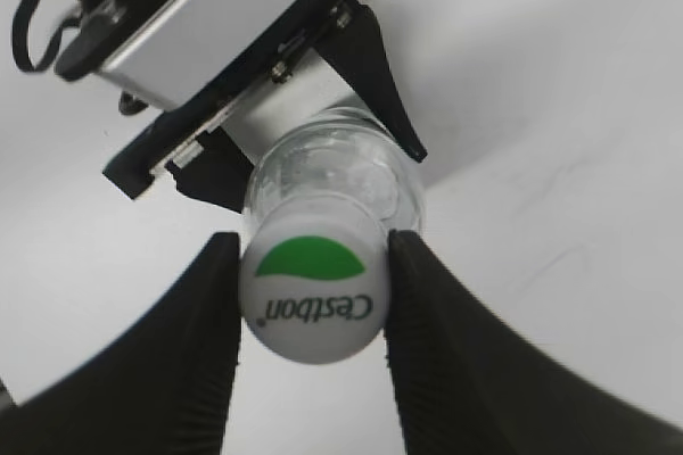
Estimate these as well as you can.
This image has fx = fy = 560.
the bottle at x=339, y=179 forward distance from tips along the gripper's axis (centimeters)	4
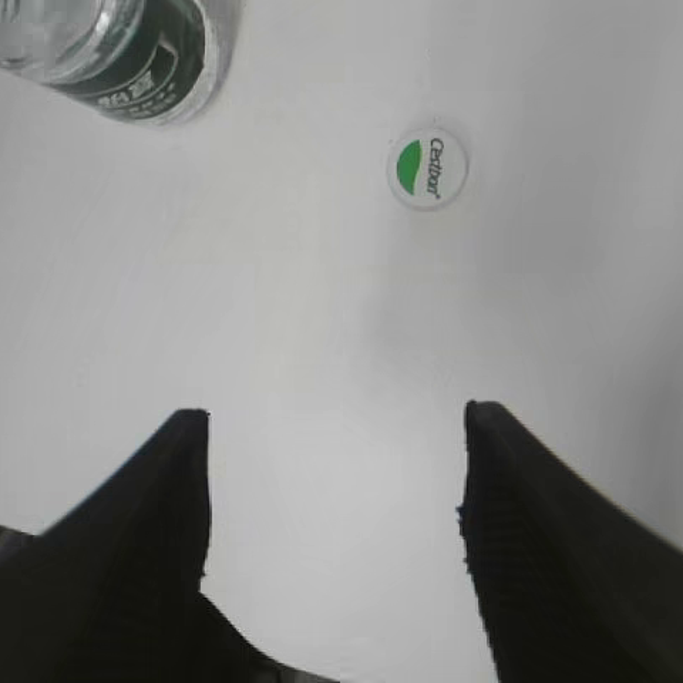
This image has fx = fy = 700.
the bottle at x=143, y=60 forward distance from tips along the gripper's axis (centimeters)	15
